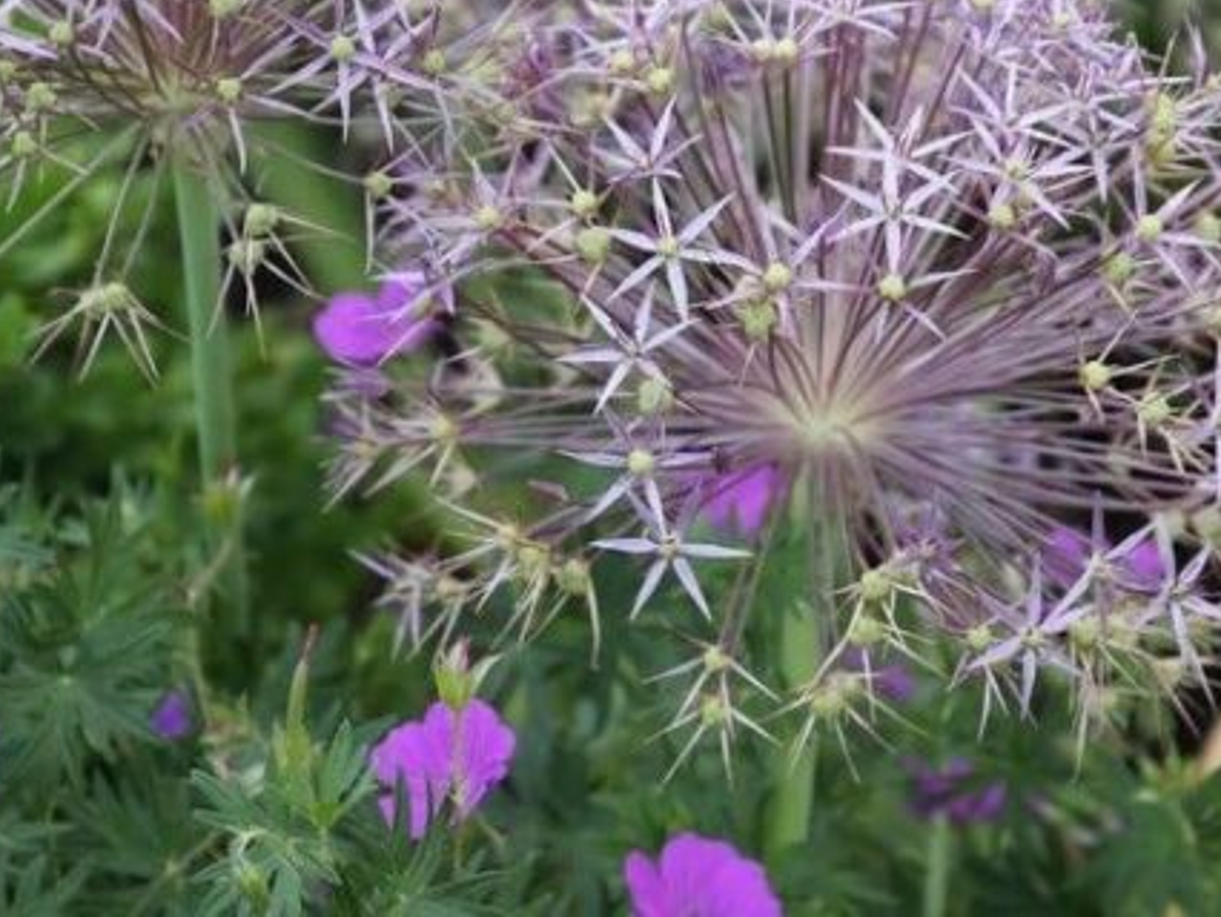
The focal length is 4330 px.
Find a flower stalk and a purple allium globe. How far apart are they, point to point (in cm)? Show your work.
Flower stalk: at (207, 351), depth ≈ 88.7 cm
Purple allium globe: at (867, 333), depth ≈ 84.5 cm
Gap across the image ≈ 13.2 cm
Depth gap = 88.7 − 84.5 = 4.2 cm
Total distance = √(gap across the image² + depth gap²) = √(13.2² + 4.2²) = 13.9 cm
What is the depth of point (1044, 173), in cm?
80.8
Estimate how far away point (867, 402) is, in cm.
85.4
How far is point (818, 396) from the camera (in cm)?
85.2
